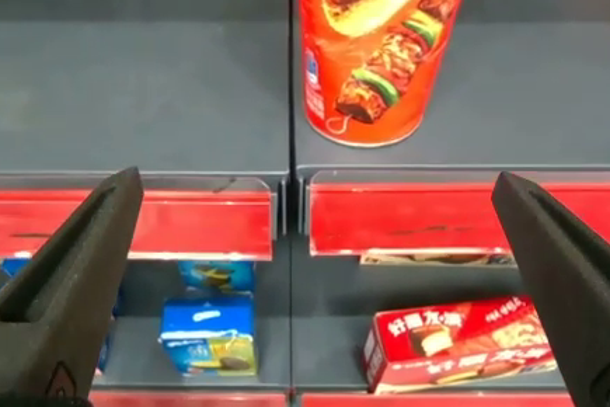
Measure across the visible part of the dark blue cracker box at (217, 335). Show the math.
Real span ~ 9.7 cm
Edges: (160, 339), (252, 334)
Span in the image = sqrt((252 - 160)**2 + (339 - 334)**2) = 92 px
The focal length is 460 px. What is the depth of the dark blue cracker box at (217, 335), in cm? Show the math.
Depth = focal length * real span / span in the image = 460 * 9.7 / 92 = 48.5 cm
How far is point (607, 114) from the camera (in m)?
0.260
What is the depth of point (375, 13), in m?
0.193
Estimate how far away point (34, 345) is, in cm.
7.2
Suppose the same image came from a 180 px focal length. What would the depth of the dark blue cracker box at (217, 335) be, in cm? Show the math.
Depth = focal length * real span / span in the image = 180 * 9.7 / 92 = 19.0 cm
